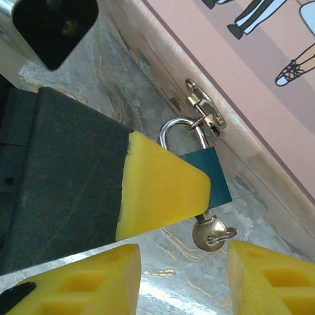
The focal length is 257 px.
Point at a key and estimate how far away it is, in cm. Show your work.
Location: (208, 232)
Edge pixels: (201, 249), (219, 220)
Size in pixels = sqrt((219 - 201)**2 + (249 - 220)**2) = 34 px
True size ~ 1.4 cm
Distance from the camera = focal length * true size / size in pixels = 257 * 1.4 / 34 = 10.6 cm
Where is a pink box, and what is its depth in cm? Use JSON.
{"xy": [311, 131], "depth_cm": 10.2}
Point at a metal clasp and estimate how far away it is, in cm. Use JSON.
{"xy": [203, 106], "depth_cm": 11.3}
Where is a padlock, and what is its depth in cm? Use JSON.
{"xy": [214, 176], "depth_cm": 10.7}
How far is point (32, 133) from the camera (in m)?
0.08
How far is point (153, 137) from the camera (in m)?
0.20
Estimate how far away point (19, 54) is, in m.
0.11
